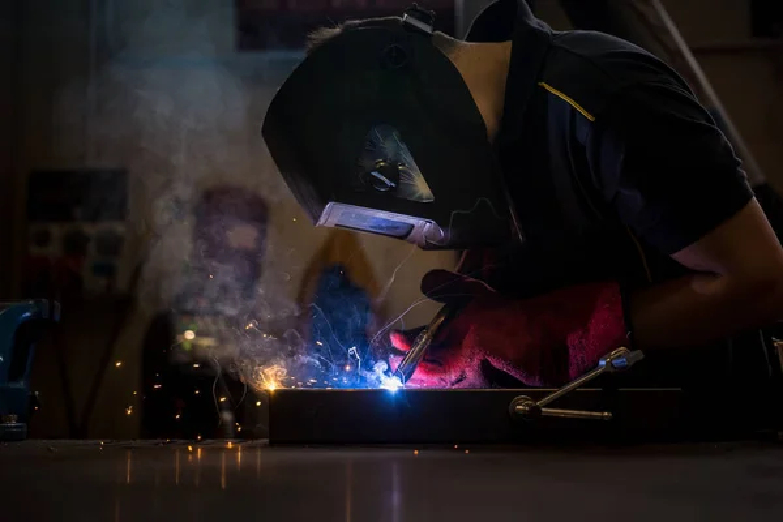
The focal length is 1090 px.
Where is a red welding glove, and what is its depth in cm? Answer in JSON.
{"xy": [517, 333], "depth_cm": 127.1}
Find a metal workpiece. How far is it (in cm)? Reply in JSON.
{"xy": [467, 415], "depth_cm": 117.9}
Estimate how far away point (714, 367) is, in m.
1.270
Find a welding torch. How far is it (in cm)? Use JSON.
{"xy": [426, 341], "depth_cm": 127.2}
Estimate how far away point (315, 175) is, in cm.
116.0
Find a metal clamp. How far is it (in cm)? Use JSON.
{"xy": [603, 367], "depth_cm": 114.6}
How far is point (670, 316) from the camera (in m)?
1.249
